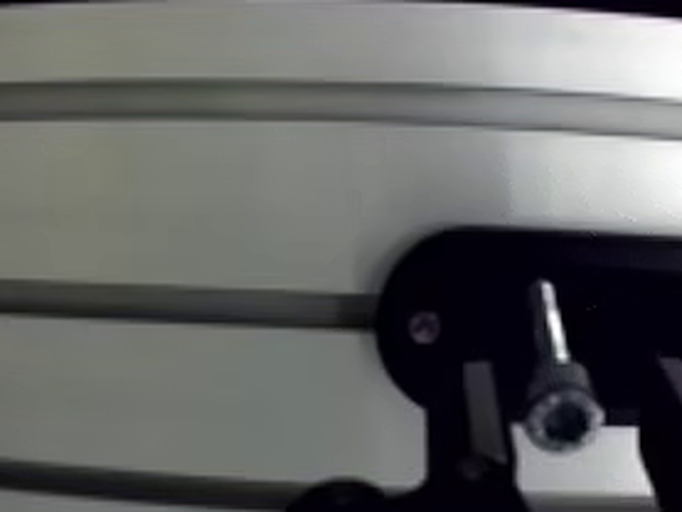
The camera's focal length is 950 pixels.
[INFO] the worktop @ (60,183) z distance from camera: 226 millimeters.
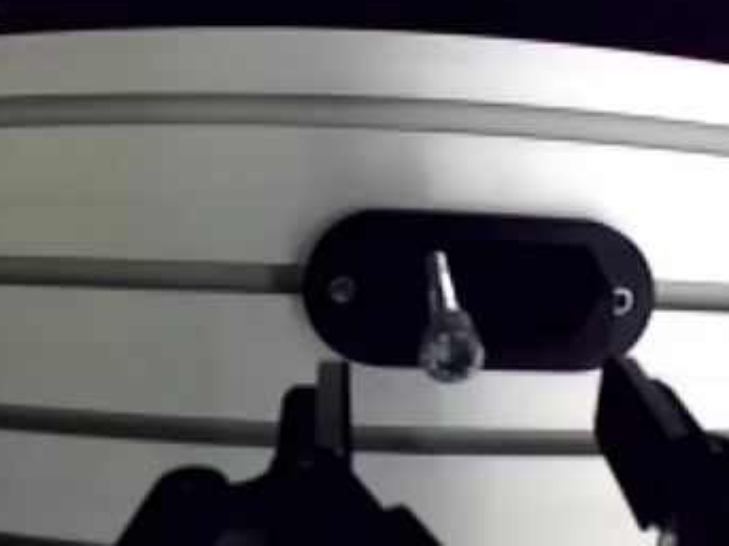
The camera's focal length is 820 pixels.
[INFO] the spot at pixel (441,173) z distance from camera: 236 millimeters.
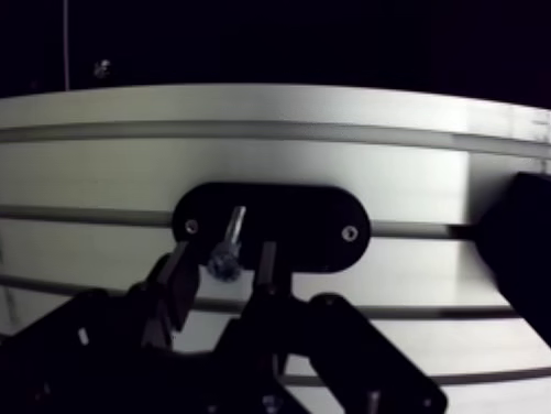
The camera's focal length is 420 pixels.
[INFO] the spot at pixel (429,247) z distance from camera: 221 millimeters.
